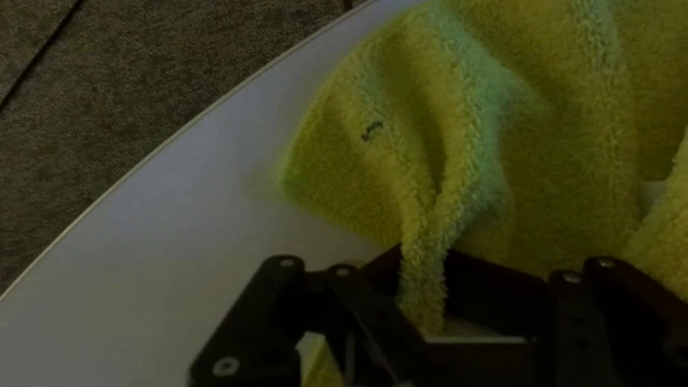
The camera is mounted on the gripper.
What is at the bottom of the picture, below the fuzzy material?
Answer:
Black gripper fingers
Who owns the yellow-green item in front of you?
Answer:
I can't tell from the photo who owns it.
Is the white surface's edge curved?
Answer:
Yes, it's curved.
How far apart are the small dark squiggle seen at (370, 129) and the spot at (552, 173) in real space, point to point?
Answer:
~2.9 in
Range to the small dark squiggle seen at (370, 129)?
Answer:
~6.0 in
